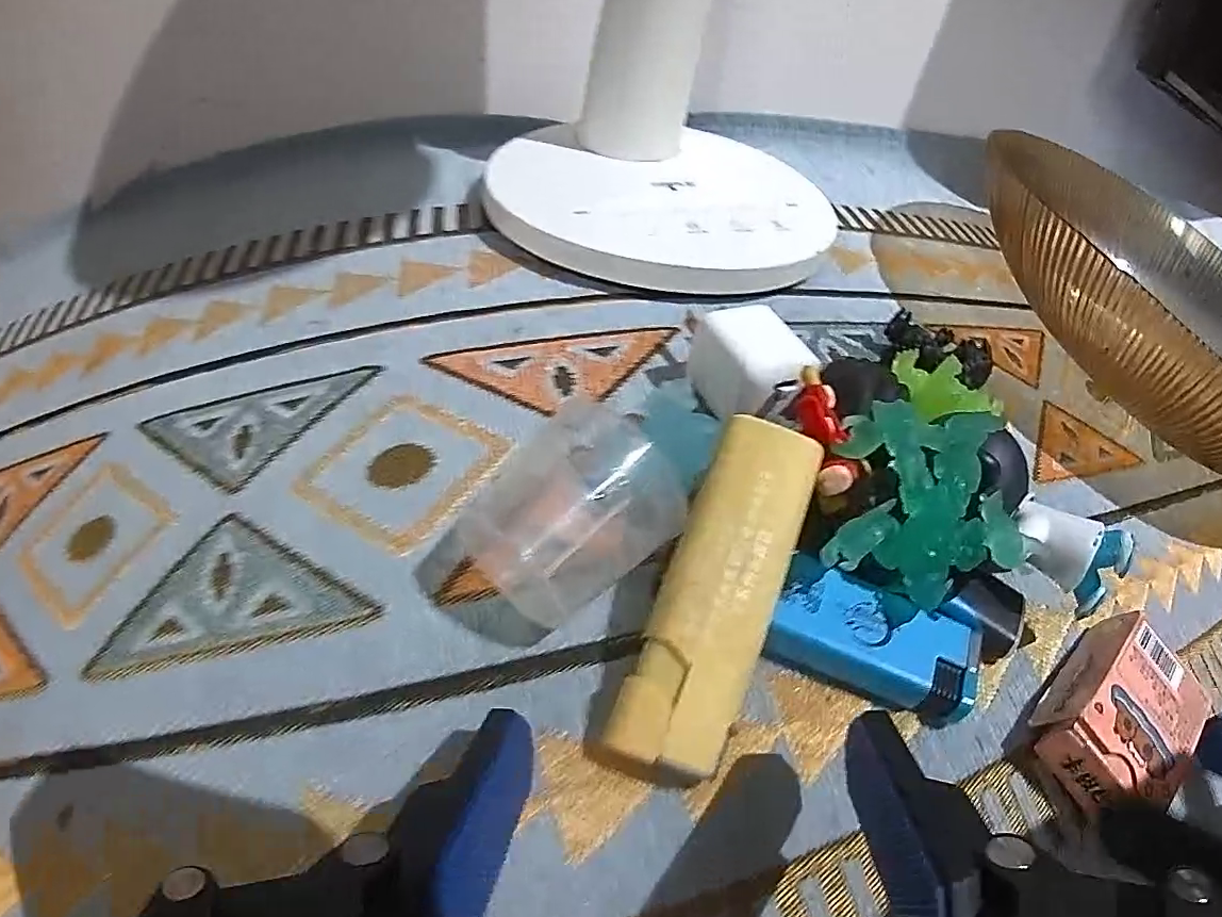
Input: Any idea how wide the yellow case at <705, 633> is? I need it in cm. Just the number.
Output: 2.4
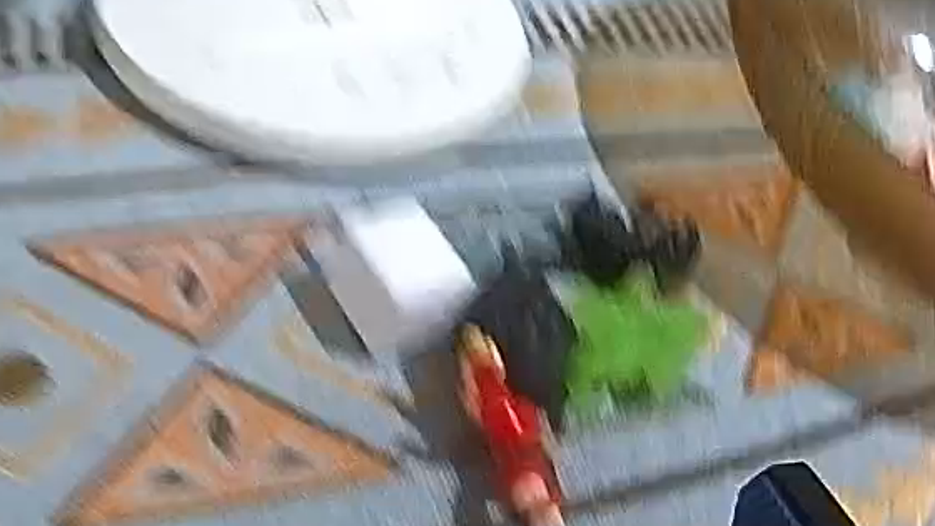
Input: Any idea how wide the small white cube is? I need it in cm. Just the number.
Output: 3.3
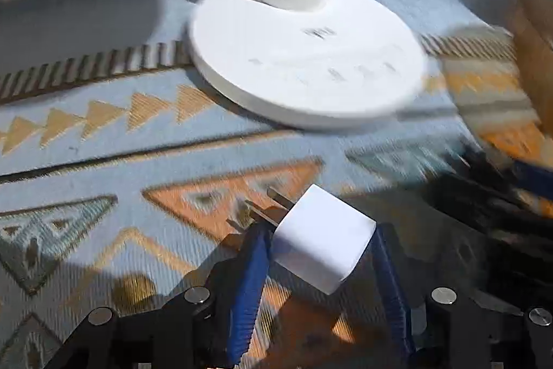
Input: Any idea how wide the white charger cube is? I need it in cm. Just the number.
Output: 2.9
